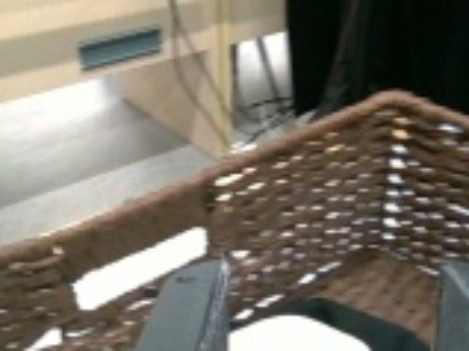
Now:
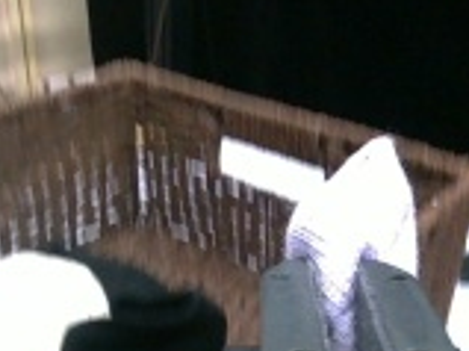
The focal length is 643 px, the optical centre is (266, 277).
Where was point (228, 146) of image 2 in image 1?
out of view
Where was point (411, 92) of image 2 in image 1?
out of view
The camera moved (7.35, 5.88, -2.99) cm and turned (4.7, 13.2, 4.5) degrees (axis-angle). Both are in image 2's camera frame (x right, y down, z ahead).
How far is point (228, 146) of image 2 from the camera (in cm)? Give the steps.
In image 1: out of view, so can't triangulate
Depth by eye ≈ 41.4 cm
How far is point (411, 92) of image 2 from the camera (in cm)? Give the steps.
In image 1: out of view, so can't triangulate
Depth by eye ≈ 141.4 cm
